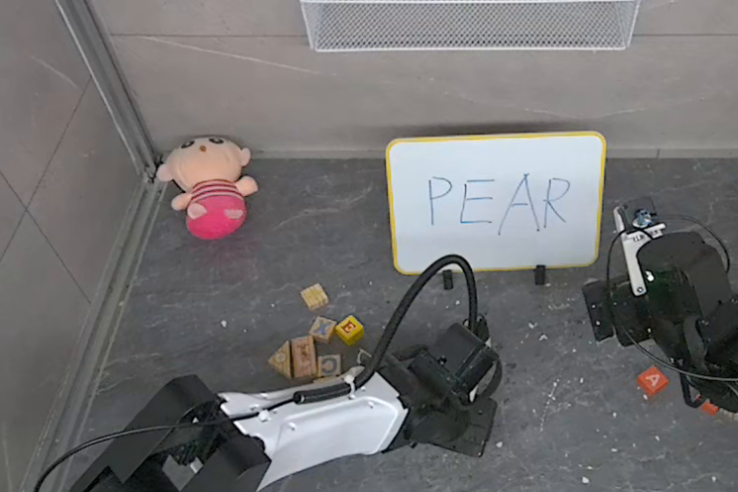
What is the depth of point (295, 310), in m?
1.04
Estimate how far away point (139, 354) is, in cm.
99.5
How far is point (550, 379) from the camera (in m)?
0.97
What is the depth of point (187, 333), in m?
1.02
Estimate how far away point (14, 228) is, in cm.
91.5
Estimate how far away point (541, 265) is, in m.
1.05
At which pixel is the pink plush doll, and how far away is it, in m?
(208, 173), 1.118 m
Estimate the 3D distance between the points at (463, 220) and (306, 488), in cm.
40.7
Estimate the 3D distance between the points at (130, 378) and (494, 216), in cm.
54.3
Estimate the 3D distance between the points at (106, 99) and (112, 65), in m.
0.06
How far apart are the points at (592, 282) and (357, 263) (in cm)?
45.8
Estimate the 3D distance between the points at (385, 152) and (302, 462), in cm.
50.6
